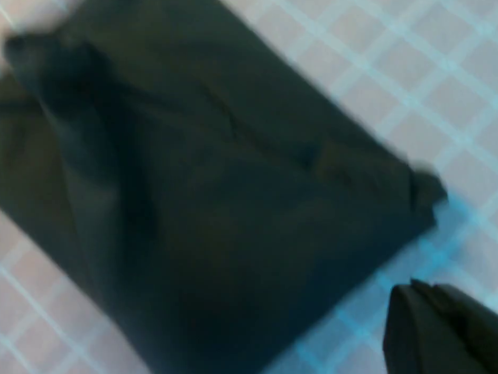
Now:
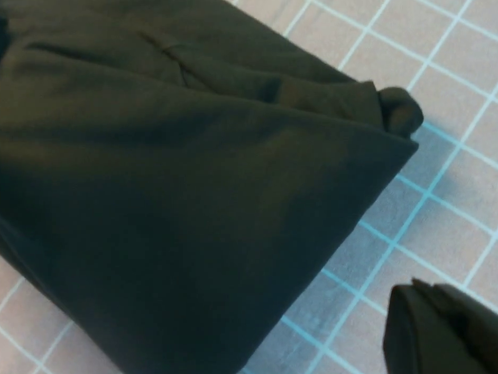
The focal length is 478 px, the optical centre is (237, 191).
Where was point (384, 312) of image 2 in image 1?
[380, 354]
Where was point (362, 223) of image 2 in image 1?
[375, 275]
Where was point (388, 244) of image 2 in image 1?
hidden
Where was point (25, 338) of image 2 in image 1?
[68, 328]
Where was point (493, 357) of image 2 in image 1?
on the gripper
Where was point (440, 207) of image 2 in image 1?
[446, 271]
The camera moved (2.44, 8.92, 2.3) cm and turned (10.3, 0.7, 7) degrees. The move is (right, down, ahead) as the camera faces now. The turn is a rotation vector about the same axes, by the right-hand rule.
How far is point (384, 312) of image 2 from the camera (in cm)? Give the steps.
In image 1: (380, 354)
Lens distortion: small
Corrected for the turn = (380, 354) rotated by (-10.3, -0.7, -7) degrees = (410, 436)
Parallax in y = 436 - 312 = 124 px
Pixels from centre = 436 - 191 = 245 px
Depth = (focal length * move down - pixels from centre * move ahead) / parallax = (478 * 8.92 - 245 * 2.3) / 124 = (4263.76 - 563.5) / 124 = 3700.26 / 124 = 29.8 cm
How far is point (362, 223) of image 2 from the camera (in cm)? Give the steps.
In image 1: (375, 275)
Lens distortion: small
Corrected for the turn = (375, 275) rotated by (-10.3, -0.7, -7) degrees = (390, 348)
Parallax in y = 348 - 223 = 125 px
Pixels from centre = 348 - 191 = 157 px
Depth = (focal length * move down - pixels from centre * move ahead) / parallax = (478 * 8.92 - 157 * 2.3) / 125 = (4263.76 - 361.1) / 125 = 3902.66 / 125 = 31.2 cm
